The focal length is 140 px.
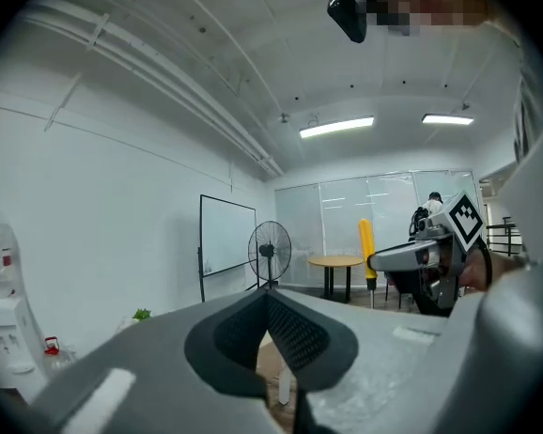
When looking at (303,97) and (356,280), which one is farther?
(356,280)

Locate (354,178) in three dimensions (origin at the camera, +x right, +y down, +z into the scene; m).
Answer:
(1.765, -0.807, 2.745)

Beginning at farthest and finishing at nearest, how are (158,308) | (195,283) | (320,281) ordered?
(320,281)
(195,283)
(158,308)

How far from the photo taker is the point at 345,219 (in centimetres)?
276.4

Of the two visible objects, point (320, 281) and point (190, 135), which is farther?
point (320, 281)

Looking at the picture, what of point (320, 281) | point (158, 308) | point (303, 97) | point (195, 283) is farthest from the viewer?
point (320, 281)

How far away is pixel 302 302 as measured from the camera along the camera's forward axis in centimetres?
8.7

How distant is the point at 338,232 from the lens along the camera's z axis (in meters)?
2.791

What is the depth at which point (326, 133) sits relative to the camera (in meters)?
3.029

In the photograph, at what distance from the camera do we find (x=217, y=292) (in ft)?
5.713

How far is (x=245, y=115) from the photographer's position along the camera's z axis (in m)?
2.331

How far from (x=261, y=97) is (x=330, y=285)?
3710 millimetres

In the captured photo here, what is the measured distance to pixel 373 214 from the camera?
8.355 ft

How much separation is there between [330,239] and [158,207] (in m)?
2.942

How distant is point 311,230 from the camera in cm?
301.1

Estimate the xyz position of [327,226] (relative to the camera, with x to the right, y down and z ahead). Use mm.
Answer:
(1176, 205, 2886)

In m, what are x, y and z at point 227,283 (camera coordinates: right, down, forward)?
(-0.653, 1.007, 1.963)

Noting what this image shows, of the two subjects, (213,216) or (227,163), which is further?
(227,163)

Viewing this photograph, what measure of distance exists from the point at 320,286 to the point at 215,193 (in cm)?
276.5

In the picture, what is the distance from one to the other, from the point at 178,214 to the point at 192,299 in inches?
39.51

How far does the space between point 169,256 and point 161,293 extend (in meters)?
0.387

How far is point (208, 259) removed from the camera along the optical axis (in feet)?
4.524

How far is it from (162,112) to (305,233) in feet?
10.497
